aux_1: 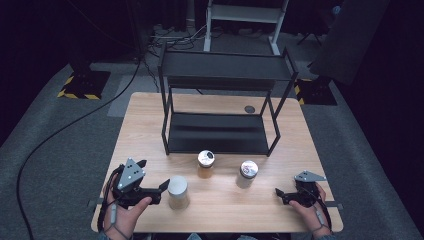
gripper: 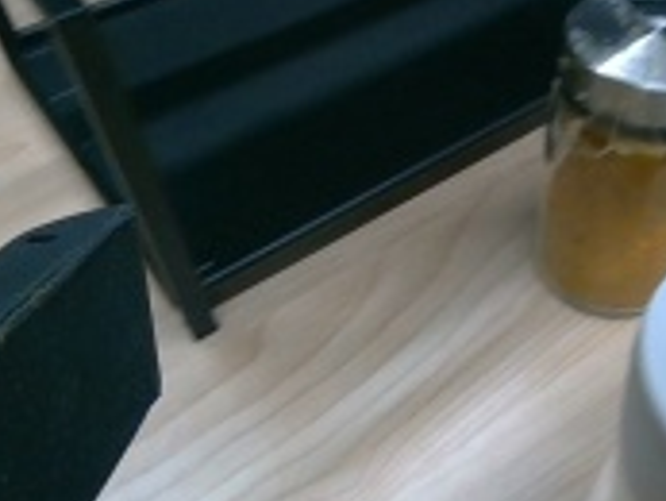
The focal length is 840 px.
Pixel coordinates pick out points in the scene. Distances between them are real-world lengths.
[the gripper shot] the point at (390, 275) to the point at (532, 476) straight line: 9.7 centimetres.
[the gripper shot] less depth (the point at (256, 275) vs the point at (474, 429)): The point at (474, 429).
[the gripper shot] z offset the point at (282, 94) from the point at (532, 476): 12.6 centimetres.
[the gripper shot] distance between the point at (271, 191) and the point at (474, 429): 12.8 centimetres.
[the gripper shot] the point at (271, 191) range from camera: 33.9 centimetres.
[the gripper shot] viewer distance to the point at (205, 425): 28.5 centimetres.
